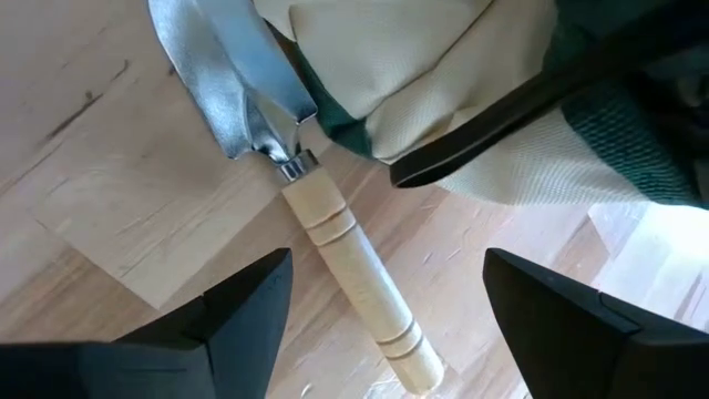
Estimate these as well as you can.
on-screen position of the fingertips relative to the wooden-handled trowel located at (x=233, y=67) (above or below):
below
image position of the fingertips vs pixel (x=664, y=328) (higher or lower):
higher
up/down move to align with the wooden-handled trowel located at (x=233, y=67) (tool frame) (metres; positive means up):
0.055
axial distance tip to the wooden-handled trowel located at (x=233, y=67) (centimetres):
2.4
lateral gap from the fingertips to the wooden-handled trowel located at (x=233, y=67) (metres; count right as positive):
-0.051
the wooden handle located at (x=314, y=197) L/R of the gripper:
left
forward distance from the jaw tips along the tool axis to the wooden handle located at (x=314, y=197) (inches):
0.9
